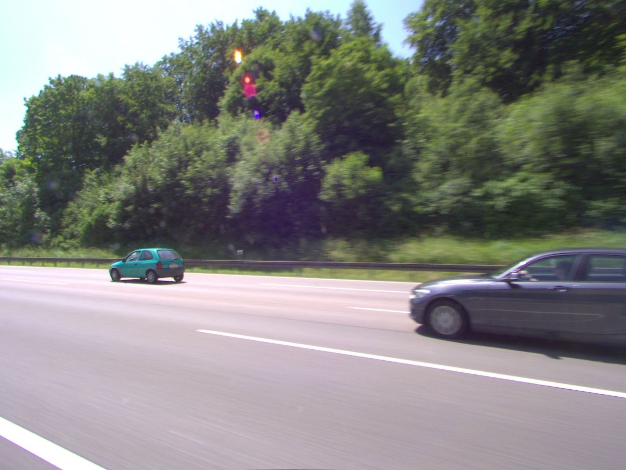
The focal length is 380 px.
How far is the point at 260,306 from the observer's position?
9.41 meters

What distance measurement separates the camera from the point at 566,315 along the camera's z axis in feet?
17.9

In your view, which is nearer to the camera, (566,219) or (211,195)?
(566,219)

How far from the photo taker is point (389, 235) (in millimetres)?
23454

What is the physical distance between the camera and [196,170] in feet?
97.4

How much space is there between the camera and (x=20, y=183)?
150 feet

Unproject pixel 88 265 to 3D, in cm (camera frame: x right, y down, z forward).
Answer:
(-1771, 232, 2926)

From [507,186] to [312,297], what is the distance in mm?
14391

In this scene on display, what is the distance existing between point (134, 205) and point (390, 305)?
97.0 ft

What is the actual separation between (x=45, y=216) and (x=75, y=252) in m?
9.42

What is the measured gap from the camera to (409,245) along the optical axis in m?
21.8

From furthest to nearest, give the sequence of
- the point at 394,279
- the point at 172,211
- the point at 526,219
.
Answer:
the point at 172,211 > the point at 526,219 > the point at 394,279

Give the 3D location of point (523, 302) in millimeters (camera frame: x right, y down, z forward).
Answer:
(3025, 934, 5709)

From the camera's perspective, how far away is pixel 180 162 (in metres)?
32.3

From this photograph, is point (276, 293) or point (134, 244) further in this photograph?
point (134, 244)

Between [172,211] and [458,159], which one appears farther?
[172,211]

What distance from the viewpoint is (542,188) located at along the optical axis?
20.2 m

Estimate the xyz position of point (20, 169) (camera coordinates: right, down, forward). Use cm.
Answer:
(-4525, -975, 5706)

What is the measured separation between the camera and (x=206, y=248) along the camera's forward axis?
28.7 m

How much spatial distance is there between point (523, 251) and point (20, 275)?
25.4 meters

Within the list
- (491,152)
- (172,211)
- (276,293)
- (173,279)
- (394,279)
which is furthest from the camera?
(172,211)

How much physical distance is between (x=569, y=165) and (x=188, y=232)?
26.2m

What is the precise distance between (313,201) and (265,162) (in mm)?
4610
